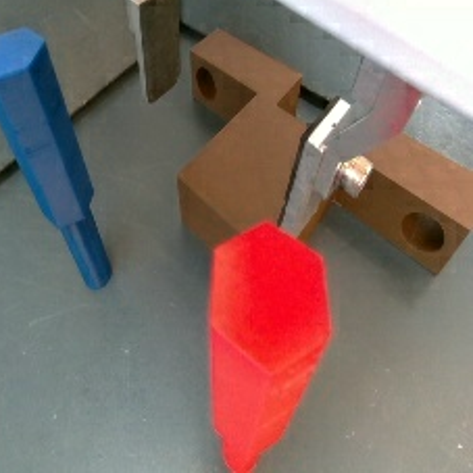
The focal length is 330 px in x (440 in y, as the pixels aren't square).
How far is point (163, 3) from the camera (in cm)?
15.4
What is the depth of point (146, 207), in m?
0.20
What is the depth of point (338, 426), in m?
0.14
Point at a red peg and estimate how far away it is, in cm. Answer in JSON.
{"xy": [269, 313], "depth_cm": 5.5}
